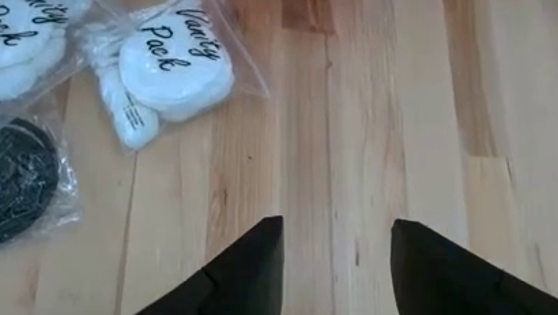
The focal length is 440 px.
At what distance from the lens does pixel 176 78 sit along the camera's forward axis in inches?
10.16

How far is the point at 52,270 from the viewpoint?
0.243 meters

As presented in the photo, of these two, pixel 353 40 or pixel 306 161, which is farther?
pixel 353 40

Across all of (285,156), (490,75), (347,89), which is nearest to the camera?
(285,156)

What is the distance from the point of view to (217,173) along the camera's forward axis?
10.82 inches

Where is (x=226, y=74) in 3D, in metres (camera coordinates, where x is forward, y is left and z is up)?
(0.269, 0.032, 0.050)

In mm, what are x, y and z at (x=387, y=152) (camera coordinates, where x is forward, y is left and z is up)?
(301, -75, 4)

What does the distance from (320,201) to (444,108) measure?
4.76 inches

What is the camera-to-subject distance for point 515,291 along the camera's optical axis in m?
0.066

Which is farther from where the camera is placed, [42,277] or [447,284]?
[42,277]

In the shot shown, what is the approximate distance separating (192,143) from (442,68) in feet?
0.640

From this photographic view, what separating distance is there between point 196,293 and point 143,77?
0.211 meters

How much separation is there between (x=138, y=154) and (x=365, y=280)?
159 mm

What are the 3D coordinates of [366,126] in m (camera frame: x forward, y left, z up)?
(0.304, -0.061, 0.022)

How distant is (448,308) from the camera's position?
0.073 m

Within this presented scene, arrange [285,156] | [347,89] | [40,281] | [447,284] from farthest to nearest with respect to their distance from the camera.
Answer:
1. [347,89]
2. [285,156]
3. [40,281]
4. [447,284]

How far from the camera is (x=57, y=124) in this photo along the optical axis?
10.43 inches

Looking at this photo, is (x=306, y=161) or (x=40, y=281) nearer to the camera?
(x=40, y=281)

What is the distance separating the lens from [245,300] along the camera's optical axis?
0.215 feet

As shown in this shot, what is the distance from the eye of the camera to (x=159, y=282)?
9.88 inches

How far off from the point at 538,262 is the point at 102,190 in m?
0.290

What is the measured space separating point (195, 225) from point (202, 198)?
0.66 inches

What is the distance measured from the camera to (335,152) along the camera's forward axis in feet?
0.965
